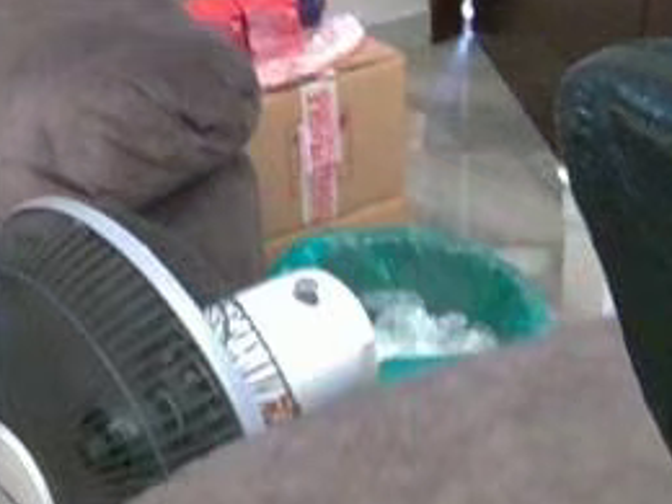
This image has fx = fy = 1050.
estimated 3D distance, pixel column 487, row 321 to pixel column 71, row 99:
48.6cm
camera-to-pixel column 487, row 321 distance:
108.0cm
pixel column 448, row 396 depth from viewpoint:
48.5cm
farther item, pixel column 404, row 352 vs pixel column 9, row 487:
pixel column 404, row 352
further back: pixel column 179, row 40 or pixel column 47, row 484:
pixel column 179, row 40
